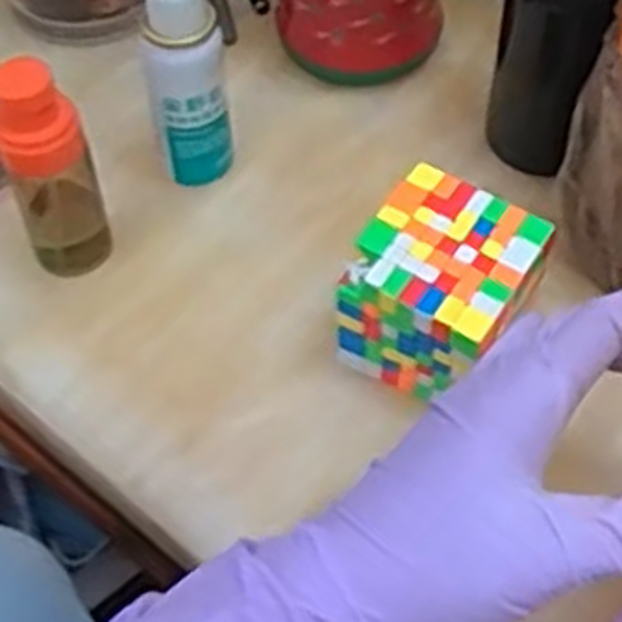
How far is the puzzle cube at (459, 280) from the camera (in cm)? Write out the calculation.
Edges: (483, 188), (383, 384)
True size ≈ 8.8 cm
Size in the image = √((483 - 383)² + (384 - 188)²) = 220 px
Focal length ≈ 1190 px
Depth = focal length × true size / size in the image = 1190 × 8.8 / 220 = 47.6 cm
